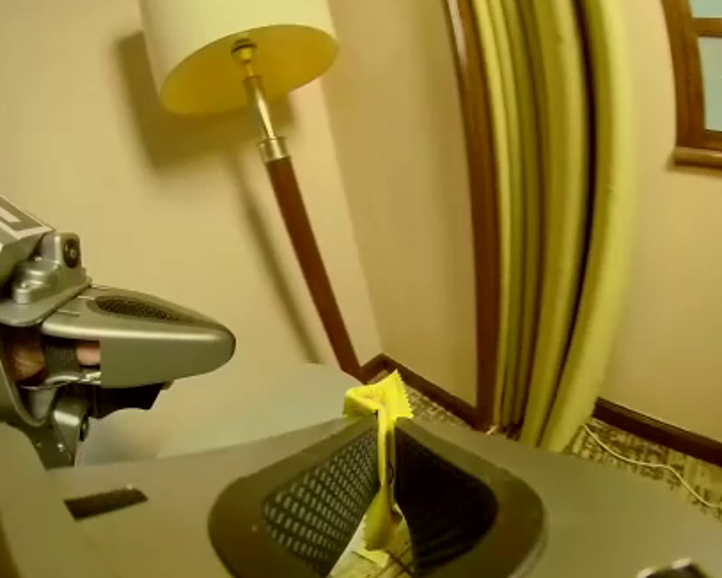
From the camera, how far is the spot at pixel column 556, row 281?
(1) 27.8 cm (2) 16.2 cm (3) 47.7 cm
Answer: (3)
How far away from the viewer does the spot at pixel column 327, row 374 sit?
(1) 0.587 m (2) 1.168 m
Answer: (1)
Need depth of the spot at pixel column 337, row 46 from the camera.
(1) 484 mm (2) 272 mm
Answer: (1)
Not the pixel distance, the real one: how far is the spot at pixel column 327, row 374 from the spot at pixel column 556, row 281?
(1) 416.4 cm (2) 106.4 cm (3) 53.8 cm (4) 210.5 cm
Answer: (3)
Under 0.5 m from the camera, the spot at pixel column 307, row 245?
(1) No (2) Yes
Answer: (1)
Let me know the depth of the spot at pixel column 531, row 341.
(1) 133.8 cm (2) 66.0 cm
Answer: (2)
